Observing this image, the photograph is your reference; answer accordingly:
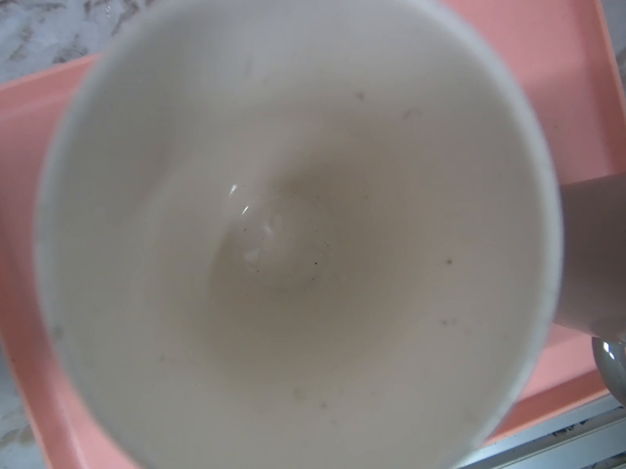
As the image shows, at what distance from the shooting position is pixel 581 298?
0.131m

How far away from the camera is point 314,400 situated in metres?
0.064

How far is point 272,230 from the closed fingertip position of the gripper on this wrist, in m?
0.074

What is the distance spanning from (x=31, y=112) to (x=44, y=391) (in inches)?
5.89

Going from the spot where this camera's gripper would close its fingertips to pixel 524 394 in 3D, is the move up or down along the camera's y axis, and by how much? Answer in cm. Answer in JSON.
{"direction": "down", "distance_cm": 4.3}

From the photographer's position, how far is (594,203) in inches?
5.23

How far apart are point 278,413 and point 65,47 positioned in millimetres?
213

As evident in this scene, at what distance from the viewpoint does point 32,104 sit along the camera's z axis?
0.138m

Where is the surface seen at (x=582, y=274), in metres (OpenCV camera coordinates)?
(0.119, 0.017, 0.129)

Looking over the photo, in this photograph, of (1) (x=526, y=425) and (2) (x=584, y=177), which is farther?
(2) (x=584, y=177)

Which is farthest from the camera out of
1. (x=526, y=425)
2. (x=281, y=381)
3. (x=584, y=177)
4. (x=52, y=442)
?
(x=584, y=177)

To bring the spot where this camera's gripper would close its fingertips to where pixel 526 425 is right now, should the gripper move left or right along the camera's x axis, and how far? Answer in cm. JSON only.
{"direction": "right", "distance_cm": 13.9}

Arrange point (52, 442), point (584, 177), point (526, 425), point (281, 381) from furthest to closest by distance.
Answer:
1. point (584, 177)
2. point (526, 425)
3. point (52, 442)
4. point (281, 381)

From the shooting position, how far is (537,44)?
185 mm

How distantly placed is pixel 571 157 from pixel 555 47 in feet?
0.214

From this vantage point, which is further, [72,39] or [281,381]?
[72,39]

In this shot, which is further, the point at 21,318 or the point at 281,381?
the point at 21,318

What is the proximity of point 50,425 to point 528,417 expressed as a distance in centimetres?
28.5

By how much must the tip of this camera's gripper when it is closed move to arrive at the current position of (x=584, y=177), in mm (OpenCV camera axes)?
(183, -89, 98)

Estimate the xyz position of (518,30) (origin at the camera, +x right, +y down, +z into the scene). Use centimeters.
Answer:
(12.6, -11.8, 18.3)

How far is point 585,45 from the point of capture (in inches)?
7.31

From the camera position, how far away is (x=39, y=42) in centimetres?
14.3

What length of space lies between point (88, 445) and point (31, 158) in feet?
0.528

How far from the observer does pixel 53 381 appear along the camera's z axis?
0.137m

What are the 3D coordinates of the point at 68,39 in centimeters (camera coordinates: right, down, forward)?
(-14.2, -10.6, 14.6)

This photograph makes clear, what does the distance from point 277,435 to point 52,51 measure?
0.720ft

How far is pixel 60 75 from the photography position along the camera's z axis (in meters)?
0.135
